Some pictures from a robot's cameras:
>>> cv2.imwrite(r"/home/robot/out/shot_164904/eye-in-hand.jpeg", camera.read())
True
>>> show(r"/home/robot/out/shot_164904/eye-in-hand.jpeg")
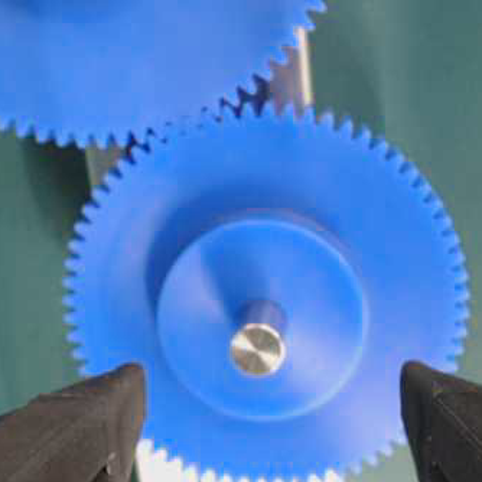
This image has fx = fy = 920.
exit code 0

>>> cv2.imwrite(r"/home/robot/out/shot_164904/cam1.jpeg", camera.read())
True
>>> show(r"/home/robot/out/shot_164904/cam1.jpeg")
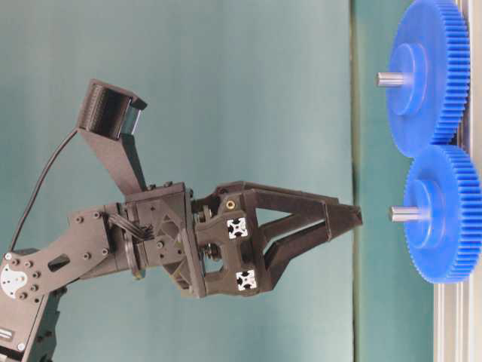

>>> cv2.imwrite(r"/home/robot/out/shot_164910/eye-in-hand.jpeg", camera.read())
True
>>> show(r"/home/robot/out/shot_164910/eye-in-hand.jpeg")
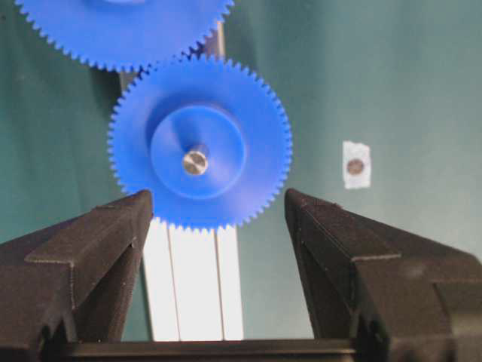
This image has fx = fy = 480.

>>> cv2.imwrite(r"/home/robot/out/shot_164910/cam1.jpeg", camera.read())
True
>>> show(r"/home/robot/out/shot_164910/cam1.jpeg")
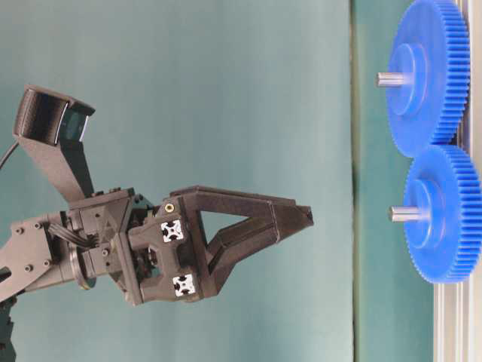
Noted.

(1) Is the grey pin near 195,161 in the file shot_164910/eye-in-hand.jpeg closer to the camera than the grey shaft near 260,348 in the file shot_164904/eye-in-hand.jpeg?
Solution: No.
